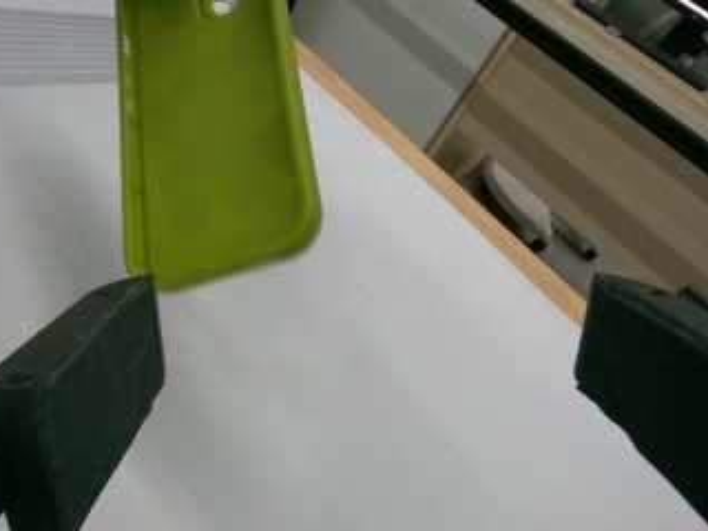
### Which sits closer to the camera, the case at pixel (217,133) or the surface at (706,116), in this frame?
case at pixel (217,133)

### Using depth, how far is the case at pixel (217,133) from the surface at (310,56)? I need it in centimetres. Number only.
48.9

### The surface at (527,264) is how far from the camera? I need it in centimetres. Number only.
52.2

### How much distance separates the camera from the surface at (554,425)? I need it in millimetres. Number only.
337

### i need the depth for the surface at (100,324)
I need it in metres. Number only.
0.074

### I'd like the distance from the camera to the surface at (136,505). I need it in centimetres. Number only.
18.6

